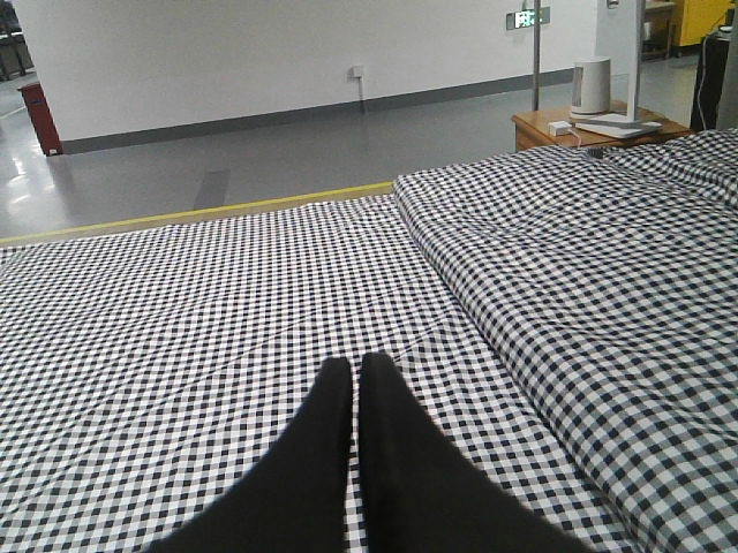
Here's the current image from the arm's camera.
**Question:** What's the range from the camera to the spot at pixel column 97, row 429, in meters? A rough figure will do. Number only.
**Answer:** 0.81

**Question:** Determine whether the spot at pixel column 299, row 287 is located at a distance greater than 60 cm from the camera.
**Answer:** yes

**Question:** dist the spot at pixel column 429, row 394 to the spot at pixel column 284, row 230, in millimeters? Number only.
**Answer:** 700

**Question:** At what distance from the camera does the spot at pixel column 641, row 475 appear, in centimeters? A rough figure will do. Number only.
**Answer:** 56

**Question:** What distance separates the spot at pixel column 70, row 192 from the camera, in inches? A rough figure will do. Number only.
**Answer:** 147

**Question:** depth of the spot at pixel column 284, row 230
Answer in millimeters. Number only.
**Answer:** 1385

